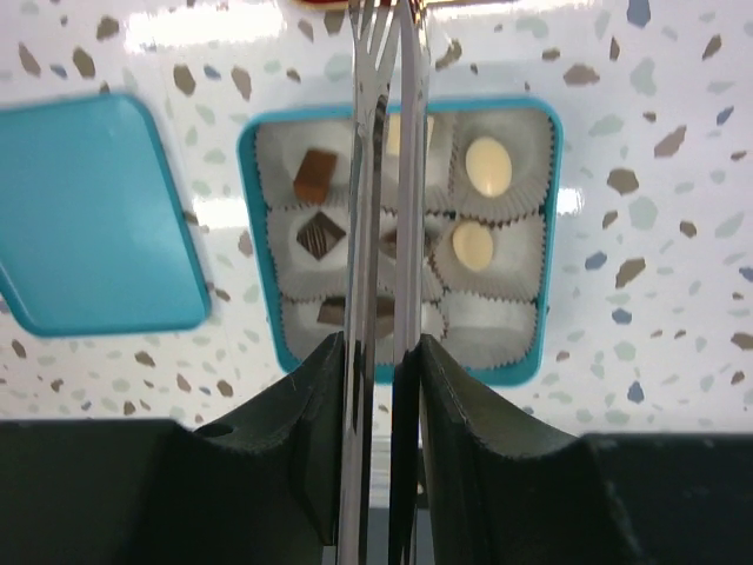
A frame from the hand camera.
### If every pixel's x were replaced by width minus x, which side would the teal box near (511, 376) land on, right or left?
Left

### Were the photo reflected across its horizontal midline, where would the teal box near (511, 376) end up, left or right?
Right

